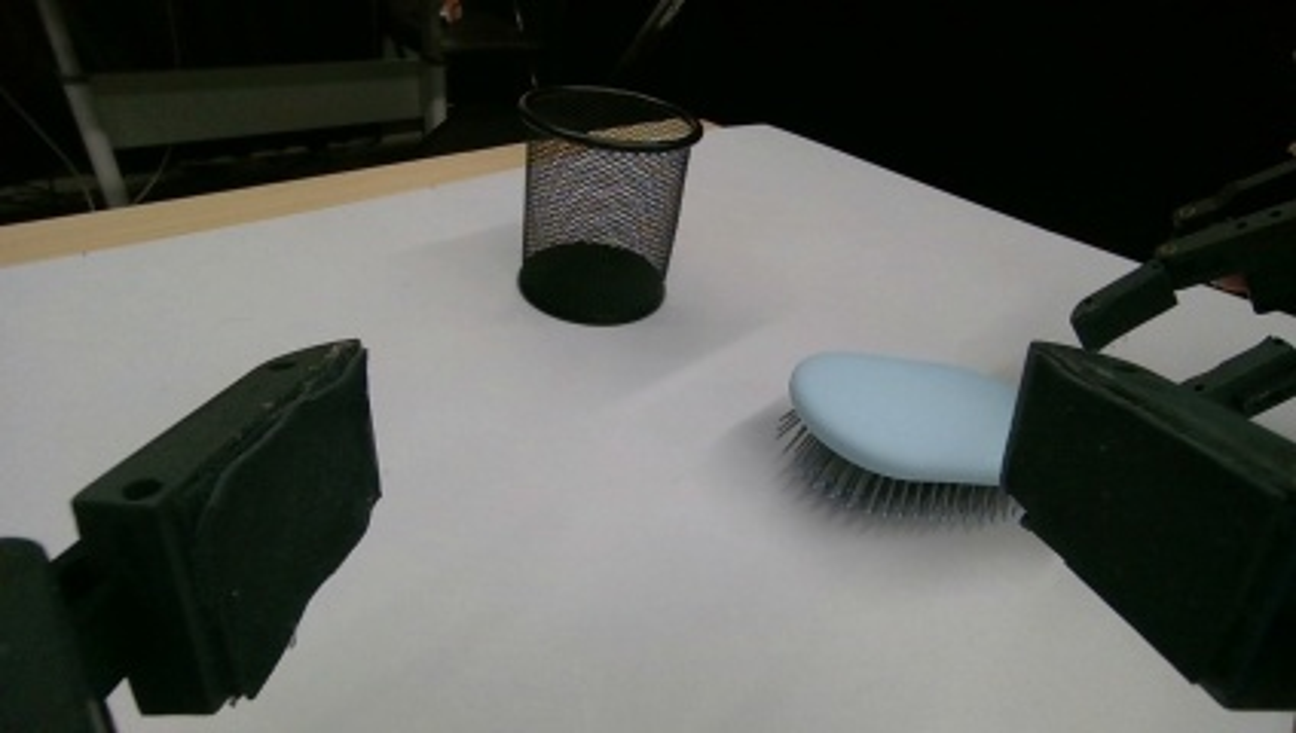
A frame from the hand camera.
[request] I'm curious how long the cup located at <609, 142> is. [millimetres] Tell me briefly.
[reply] The maximum extent of the cup located at <609, 142> is roughly 126 mm.
[request] Ignore everything else; how wide is the cup located at <609, 142> in millimetres? Tell me briefly.
[reply] Measured across, the cup located at <609, 142> comes to 75 mm.
